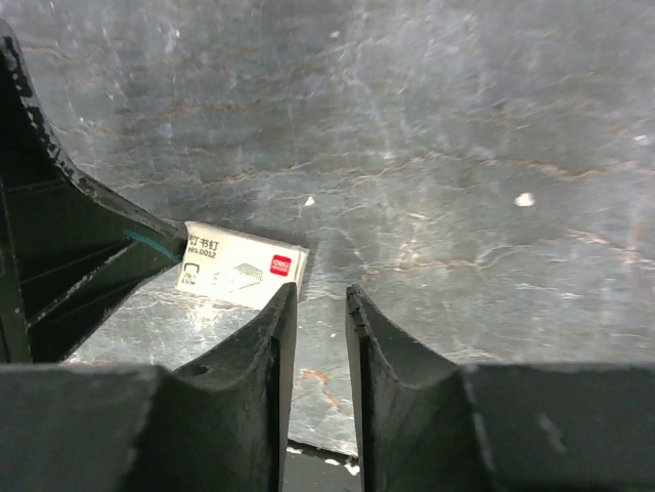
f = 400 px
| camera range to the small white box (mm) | 180 |
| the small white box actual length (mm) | 54 |
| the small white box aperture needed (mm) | 31 |
